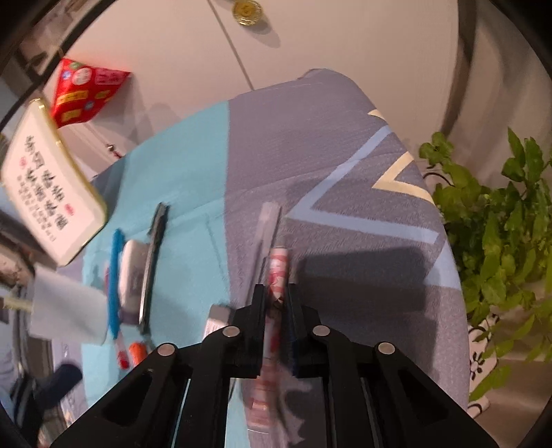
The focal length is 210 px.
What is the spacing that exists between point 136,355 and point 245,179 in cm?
18.1

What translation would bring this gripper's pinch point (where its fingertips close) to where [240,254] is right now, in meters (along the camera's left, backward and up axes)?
(0.025, -0.021, 0.023)

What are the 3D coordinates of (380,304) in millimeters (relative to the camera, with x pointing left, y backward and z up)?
(-63, -110, -41)

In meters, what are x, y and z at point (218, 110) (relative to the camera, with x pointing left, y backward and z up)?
(0.076, -0.247, 0.171)

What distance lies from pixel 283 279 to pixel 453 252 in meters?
0.40

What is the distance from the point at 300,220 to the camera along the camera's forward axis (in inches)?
5.77

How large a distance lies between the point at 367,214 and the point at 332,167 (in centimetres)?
4.8

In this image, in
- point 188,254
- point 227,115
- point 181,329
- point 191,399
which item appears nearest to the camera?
point 191,399

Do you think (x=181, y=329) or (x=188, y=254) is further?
(x=188, y=254)

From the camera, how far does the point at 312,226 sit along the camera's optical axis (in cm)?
14.2

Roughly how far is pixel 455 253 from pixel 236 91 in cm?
58.7

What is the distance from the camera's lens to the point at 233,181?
17.9 cm

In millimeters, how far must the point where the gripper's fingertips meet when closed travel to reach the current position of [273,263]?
19

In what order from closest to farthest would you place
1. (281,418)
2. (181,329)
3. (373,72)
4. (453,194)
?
(281,418) < (181,329) < (453,194) < (373,72)

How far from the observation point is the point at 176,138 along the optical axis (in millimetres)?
250

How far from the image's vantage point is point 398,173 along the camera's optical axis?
13.6cm

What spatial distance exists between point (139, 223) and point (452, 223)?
20.14 inches

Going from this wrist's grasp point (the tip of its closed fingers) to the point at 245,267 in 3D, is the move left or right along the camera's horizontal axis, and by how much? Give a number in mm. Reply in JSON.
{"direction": "left", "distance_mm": 21}

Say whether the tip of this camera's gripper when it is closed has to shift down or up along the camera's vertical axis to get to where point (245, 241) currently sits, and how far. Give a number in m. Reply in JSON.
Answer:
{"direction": "up", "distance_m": 0.032}

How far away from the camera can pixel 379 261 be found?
0.392ft

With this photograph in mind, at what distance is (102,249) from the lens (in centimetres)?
21.2

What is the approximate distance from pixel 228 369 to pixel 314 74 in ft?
1.13

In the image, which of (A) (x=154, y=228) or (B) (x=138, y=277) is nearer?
(B) (x=138, y=277)

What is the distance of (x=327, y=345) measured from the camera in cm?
6.9

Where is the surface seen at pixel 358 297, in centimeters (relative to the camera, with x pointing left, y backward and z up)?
(-5.0, -11.5, -3.7)

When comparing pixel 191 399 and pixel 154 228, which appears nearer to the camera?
pixel 191 399

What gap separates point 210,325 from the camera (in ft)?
0.41
